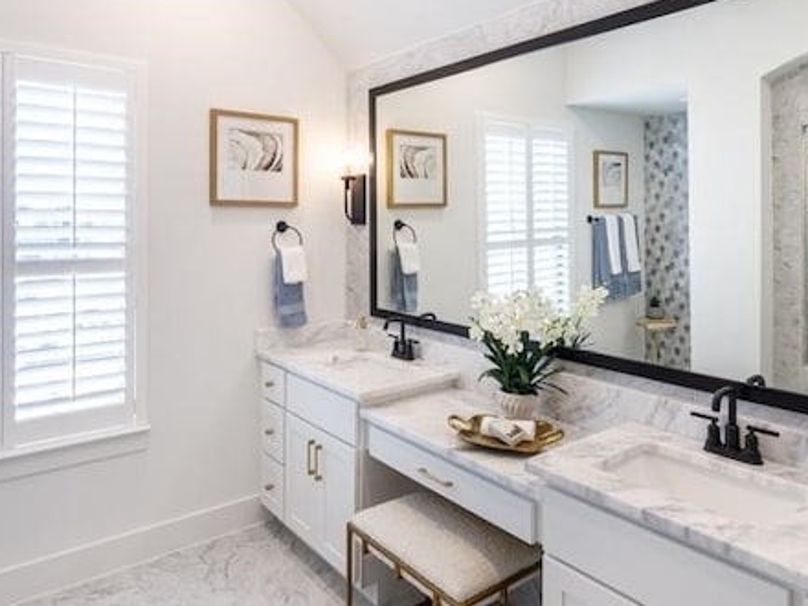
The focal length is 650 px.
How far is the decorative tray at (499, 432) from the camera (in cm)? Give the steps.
Opposite edges: (448, 425), (564, 435)
Actual size ≈ 35.5 cm
Apparent size = sqrt((564 - 448)^2 + (435 - 425)^2) = 116 px
Distance from the camera = focal length * actual size / apparent size = 650 * 35.5 / 116 = 198.9 cm
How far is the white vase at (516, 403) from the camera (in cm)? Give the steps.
Opposite edges: (498, 404), (538, 408)
Actual size ≈ 13.4 cm
Apparent size = sqrt((538 - 498)^2 + (408 - 404)^2) = 40 px
Distance from the camera = focal length * actual size / apparent size = 650 * 13.4 / 40 = 217.8 cm
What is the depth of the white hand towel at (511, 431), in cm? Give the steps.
Opposite edges: (478, 428), (535, 435)
Actual size ≈ 17.2 cm
Apparent size = sqrt((535 - 478)^2 + (435 - 428)^2) = 57 px
Distance from the camera = focal length * actual size / apparent size = 650 * 17.2 / 57 = 196.1 cm
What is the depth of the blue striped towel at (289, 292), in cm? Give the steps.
Opposite edges: (281, 252), (289, 328)
Actual size ≈ 36.7 cm
Apparent size = sqrt((289 - 281)^2 + (328 - 252)^2) = 76 px
Distance from the camera = focal length * actual size / apparent size = 650 * 36.7 / 76 = 313.9 cm
